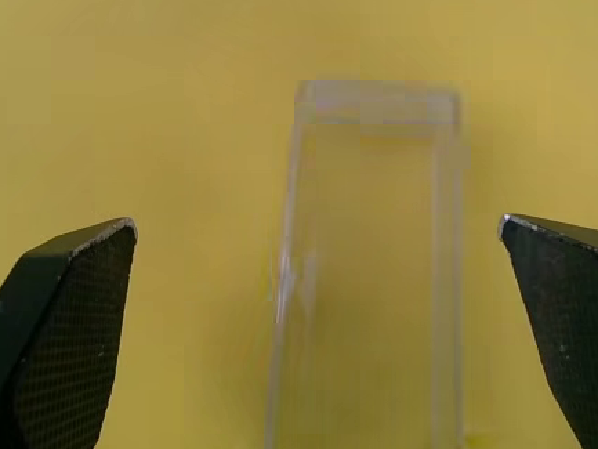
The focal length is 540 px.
1. At what distance from the camera does the spot at pixel <300, 286> appear?
12.1 centimetres.
2. depth of the spot at pixel <437, 172>
13.2 centimetres.
3. does the spot at pixel <15, 285> exceed 9 centimetres in distance from the camera
No.
4. What's the camera depth reading for the spot at pixel <290, 340>?
11.5 centimetres.
5. what depth is the spot at pixel <285, 265> at
12.3 centimetres.
6. Camera distance of the spot at pixel <272, 286>?
12.1 centimetres.
7. Find the depth of the spot at pixel <310, 231>.
12.7 centimetres.
